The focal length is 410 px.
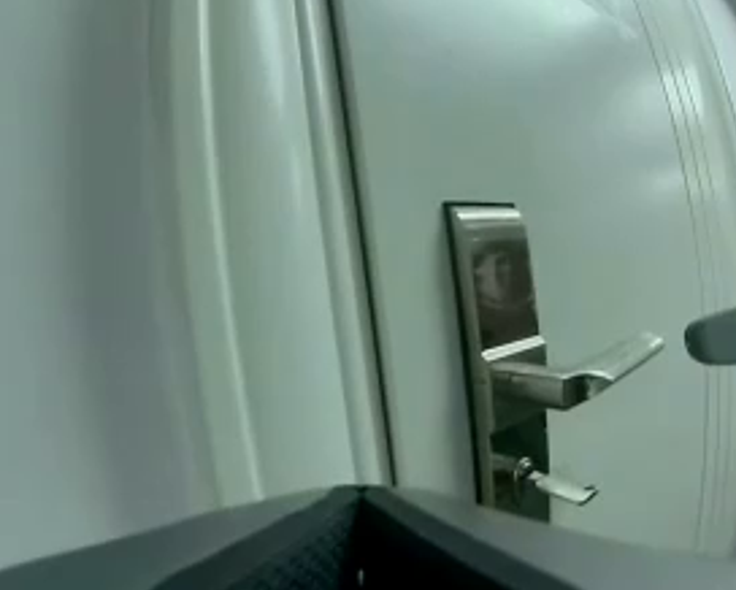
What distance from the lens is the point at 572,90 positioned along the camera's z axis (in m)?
0.354

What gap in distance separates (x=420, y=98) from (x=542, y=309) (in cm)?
17.9

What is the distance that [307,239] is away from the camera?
8.11 inches

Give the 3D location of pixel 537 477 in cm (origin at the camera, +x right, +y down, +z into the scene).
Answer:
(12.4, 13.4, 27.4)

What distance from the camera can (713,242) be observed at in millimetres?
547

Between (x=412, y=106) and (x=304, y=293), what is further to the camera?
(x=412, y=106)

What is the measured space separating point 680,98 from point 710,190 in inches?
6.33

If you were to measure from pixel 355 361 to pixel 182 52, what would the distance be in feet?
0.584

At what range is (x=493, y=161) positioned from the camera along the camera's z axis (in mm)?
286

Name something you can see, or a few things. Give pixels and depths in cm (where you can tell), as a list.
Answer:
- steel lock plate (488, 334): 25.8 cm
- key (558, 485)

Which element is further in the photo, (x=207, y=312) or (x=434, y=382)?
(x=434, y=382)

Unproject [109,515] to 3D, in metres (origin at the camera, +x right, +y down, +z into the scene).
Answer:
(-0.118, 0.102, 0.155)

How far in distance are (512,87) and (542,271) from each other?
0.502 ft

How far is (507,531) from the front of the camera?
78mm

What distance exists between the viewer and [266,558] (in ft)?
0.225

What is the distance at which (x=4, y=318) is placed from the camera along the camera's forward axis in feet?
0.462

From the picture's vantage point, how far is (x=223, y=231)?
0.174 metres

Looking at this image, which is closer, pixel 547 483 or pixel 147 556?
pixel 147 556
